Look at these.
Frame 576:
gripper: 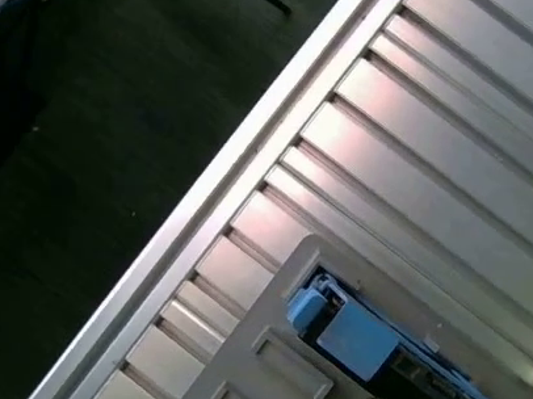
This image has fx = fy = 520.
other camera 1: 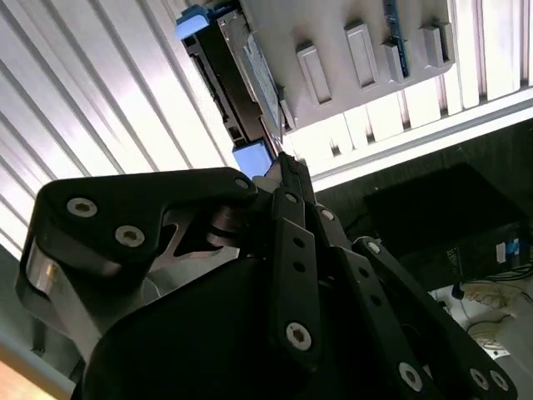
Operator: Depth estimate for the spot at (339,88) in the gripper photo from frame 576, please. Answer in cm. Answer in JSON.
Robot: {"answer_cm": 36.8}
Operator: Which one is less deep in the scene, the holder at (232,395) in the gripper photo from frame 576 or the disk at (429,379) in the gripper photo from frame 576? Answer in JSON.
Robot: {"answer": "disk"}
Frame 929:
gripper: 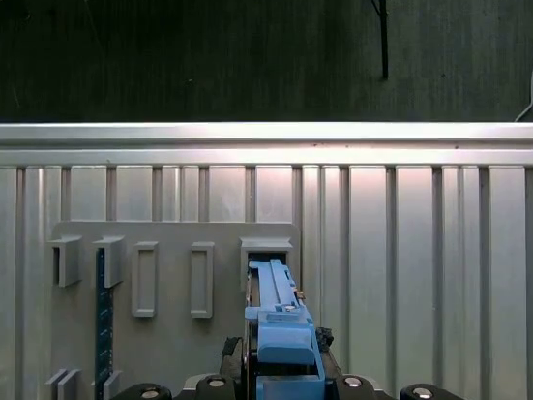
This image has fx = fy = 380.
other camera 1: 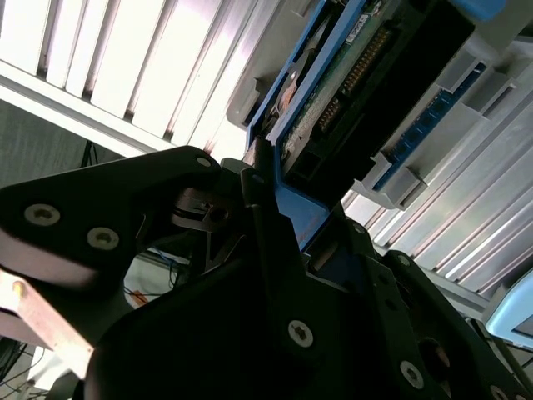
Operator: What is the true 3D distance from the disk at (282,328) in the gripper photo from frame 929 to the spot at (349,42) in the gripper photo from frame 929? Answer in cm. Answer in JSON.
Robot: {"answer_cm": 117.0}
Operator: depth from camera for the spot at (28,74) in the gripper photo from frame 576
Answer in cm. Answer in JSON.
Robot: {"answer_cm": 129.9}
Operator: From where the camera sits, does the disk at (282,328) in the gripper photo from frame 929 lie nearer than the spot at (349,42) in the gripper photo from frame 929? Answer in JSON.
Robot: {"answer": true}
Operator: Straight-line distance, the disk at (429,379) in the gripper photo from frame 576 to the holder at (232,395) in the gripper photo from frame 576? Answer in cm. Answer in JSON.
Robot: {"answer_cm": 17.9}
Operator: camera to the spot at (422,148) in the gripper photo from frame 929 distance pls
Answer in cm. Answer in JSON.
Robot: {"answer_cm": 32.9}
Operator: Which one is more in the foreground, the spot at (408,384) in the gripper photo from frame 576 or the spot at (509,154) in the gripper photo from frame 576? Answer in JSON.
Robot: {"answer": "spot at (408,384) in the gripper photo from frame 576"}
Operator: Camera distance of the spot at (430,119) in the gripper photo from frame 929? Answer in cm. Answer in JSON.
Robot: {"answer_cm": 115.5}
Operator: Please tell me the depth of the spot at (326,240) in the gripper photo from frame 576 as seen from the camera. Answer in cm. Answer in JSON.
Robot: {"answer_cm": 35.7}
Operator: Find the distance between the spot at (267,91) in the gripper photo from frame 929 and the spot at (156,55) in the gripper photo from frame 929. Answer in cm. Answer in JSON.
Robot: {"answer_cm": 35.1}
